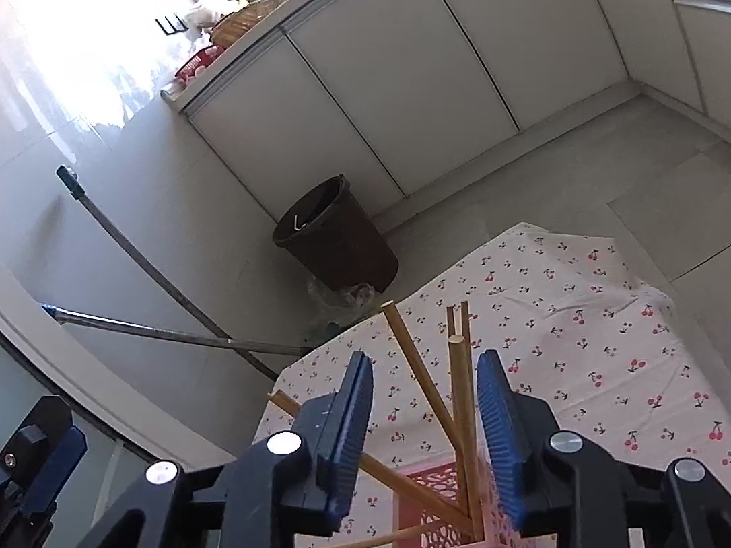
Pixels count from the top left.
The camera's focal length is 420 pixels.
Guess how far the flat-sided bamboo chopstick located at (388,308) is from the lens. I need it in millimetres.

241

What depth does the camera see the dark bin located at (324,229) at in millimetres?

1001

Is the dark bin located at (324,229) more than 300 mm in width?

nope

